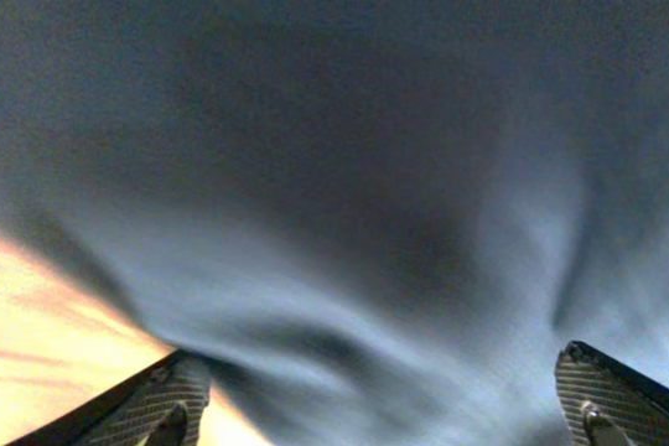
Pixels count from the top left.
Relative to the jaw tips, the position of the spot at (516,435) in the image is lower.
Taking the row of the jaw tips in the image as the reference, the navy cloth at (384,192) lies above it.
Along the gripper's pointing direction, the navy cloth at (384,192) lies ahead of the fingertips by 1.5 in.
